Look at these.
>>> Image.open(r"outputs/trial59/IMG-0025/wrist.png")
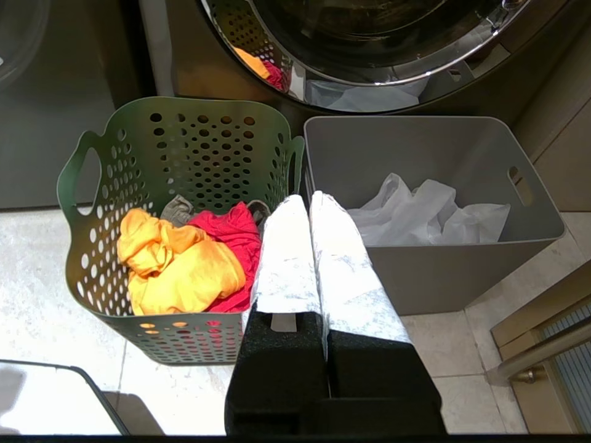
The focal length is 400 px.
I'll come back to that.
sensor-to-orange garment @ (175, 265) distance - 61.4 centimetres
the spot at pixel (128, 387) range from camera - 65.5 centimetres
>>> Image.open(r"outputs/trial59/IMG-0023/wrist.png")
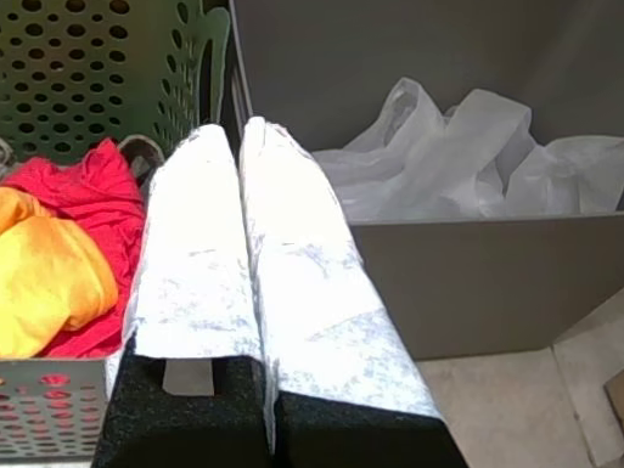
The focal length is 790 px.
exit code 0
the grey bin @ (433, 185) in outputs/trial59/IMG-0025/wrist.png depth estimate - 78.0 centimetres
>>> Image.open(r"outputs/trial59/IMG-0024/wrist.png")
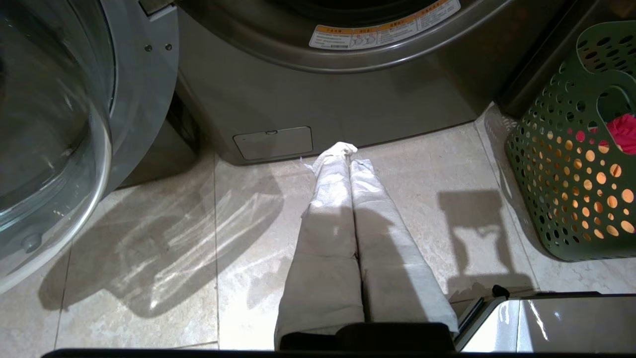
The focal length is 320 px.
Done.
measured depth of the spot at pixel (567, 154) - 54.9 centimetres
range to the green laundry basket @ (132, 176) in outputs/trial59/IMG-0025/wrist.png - 67.9 centimetres
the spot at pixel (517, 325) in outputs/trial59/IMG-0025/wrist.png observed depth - 73.3 centimetres
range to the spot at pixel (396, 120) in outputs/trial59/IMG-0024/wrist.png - 70.0 centimetres
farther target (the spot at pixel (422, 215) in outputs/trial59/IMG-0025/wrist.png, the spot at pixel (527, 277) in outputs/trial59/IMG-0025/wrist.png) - the spot at pixel (527, 277) in outputs/trial59/IMG-0025/wrist.png
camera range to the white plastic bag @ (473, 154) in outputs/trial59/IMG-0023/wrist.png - 69.3 centimetres
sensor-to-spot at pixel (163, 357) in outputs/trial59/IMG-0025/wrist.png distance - 62.6 centimetres
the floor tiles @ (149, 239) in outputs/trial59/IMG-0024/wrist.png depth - 72.7 centimetres
